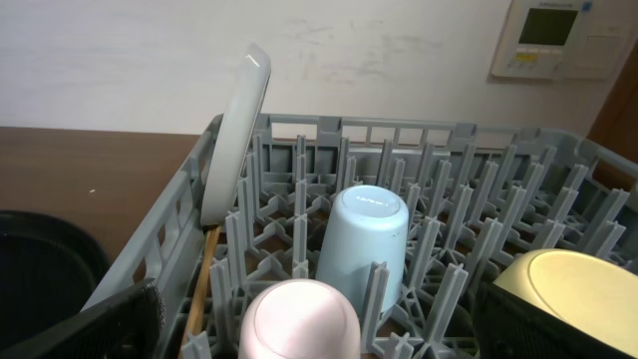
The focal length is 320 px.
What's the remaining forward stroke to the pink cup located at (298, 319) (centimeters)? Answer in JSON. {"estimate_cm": 4}
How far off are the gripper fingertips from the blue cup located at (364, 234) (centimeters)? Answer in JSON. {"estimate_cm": 14}
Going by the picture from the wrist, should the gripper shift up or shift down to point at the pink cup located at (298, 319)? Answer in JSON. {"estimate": "down"}
